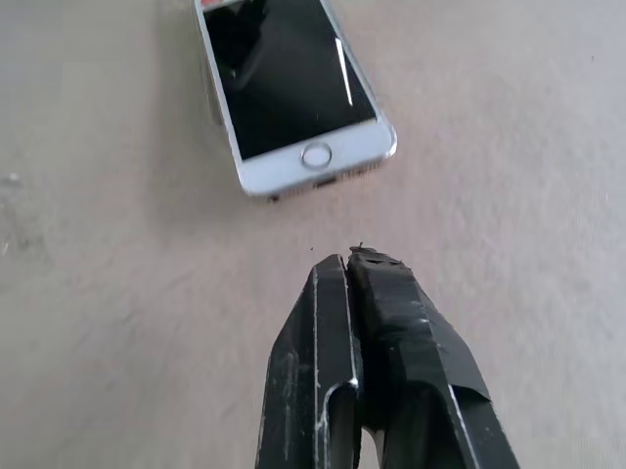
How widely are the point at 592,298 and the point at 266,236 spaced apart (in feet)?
0.380

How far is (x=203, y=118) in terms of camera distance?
0.168m

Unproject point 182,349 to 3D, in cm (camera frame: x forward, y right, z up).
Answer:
(13.2, -4.3, -4.0)

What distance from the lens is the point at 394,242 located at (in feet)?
0.462

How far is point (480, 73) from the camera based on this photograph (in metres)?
0.169

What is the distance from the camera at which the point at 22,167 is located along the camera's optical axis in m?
0.165

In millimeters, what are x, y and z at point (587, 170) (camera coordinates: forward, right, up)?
(149, 109, 25)

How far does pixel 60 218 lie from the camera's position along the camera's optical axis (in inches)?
6.10

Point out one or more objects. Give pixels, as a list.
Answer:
- phone [289, 88]

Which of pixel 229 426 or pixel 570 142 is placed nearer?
pixel 229 426

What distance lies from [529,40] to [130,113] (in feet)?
0.603

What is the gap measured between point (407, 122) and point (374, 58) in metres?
0.038

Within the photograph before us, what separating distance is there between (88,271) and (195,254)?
4.2 centimetres

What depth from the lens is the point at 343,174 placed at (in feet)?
0.481

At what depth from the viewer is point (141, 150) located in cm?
16.2

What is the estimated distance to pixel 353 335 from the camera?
65mm

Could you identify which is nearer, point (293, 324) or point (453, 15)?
point (293, 324)

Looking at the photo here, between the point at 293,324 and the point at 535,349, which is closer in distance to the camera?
the point at 293,324
